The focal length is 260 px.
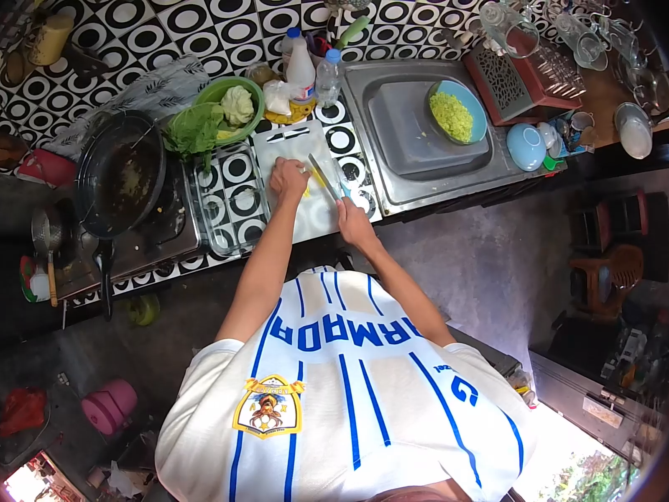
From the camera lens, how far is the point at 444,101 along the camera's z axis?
0.611 meters

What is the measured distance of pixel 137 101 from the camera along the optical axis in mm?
466

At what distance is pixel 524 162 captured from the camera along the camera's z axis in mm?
751

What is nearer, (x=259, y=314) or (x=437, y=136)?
(x=259, y=314)

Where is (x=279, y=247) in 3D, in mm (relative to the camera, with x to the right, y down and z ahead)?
(-100, -6, 458)

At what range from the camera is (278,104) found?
2.019 ft

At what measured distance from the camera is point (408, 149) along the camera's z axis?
0.678 metres

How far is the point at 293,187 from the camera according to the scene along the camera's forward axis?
0.556 meters

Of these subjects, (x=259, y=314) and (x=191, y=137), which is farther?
(x=191, y=137)

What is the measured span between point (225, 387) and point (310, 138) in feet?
2.122

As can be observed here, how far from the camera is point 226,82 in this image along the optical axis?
1.748 ft

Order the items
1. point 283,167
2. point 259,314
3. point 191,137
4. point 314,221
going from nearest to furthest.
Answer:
1. point 259,314
2. point 191,137
3. point 283,167
4. point 314,221

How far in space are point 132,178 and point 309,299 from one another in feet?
1.747

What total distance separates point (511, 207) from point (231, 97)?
2251 millimetres

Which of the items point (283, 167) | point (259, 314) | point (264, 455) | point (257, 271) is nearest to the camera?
point (264, 455)

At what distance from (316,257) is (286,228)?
94.8cm

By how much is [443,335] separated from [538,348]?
2.645 m

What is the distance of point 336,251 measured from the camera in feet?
4.812

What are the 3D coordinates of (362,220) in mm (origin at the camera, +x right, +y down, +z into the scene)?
(65, -71, 591)

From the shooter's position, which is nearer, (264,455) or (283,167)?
(264,455)

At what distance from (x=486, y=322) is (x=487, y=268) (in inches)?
17.14

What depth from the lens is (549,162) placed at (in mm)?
767

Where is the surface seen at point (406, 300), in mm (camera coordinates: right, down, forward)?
(143, 98, 488)
